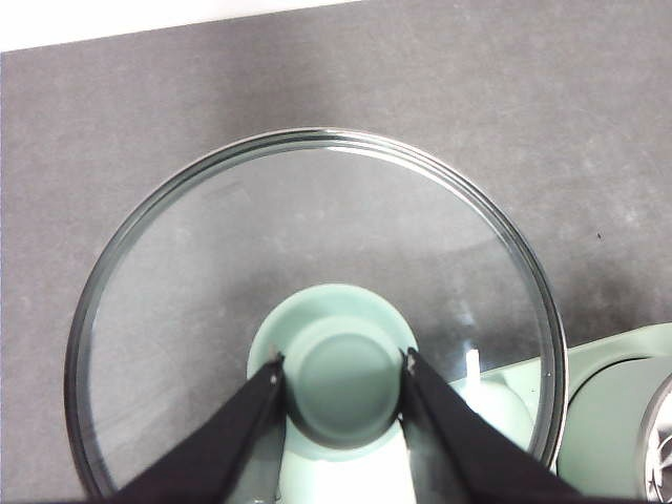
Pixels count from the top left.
The point at [242, 91] sits 44.3 cm from the camera.
The camera depth at the point at [19, 308] is 37.1 cm.
The point at [453, 290] is at a depth of 40.2 cm.
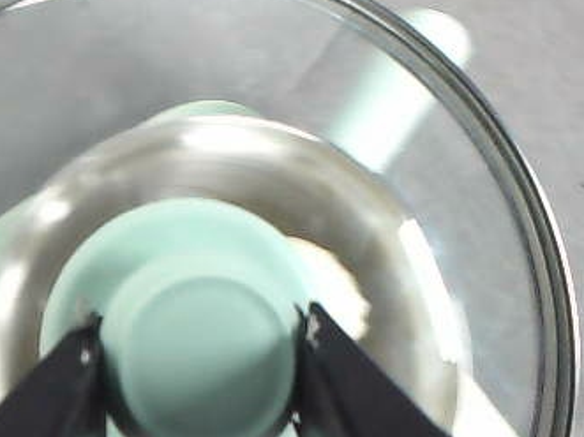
The point at [217, 423] sits 10.8 cm from the camera.
The camera depth at the point at [438, 409] is 17.1 cm.
The point at [337, 192] is at a depth of 16.6 cm.
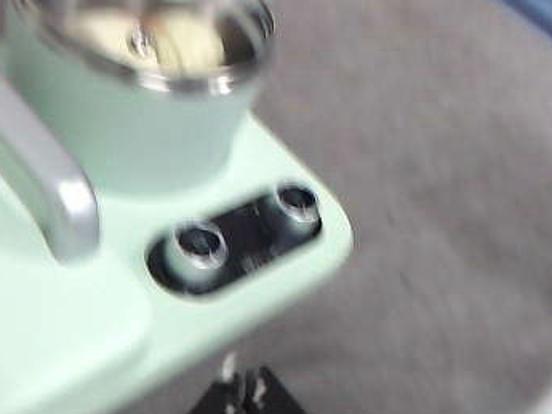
The point at [29, 59] sits 39.2 cm from the camera.
The camera depth at the point at [442, 7] is 92.7 cm.
The point at [437, 322] is at a depth of 53.7 cm.
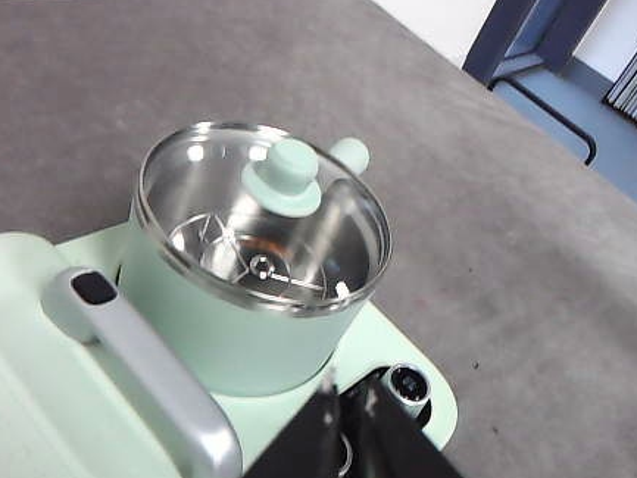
The point at [346, 419] sits 22.3 cm from the camera.
The camera depth at the point at [111, 55] is 71.9 cm.
The point at [590, 177] is at a depth of 92.4 cm.
